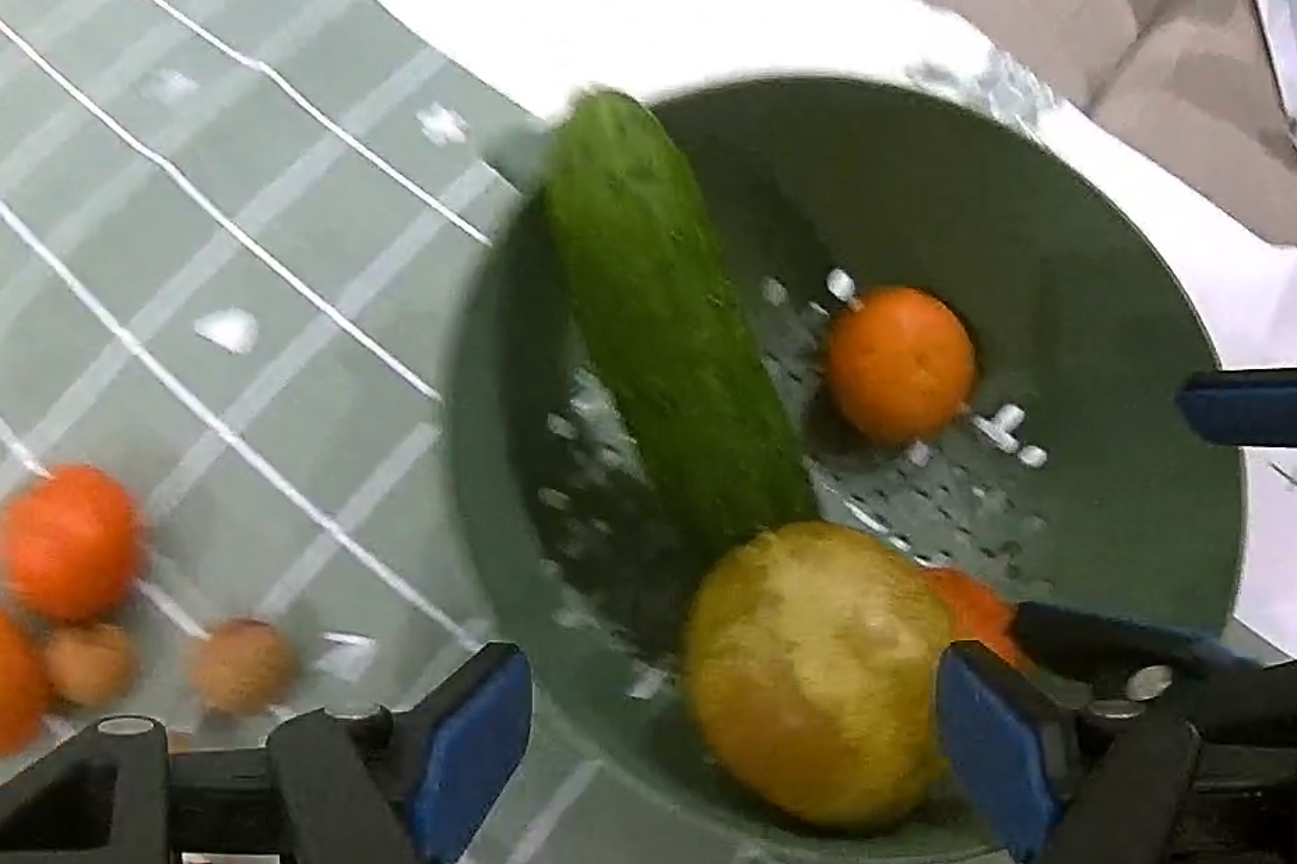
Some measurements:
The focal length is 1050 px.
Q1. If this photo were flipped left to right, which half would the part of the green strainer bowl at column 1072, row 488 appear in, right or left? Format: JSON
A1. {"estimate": "left"}

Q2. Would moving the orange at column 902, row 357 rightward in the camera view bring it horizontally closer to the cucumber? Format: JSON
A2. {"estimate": "no"}

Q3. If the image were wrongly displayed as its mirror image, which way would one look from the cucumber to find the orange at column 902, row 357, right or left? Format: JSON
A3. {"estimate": "left"}

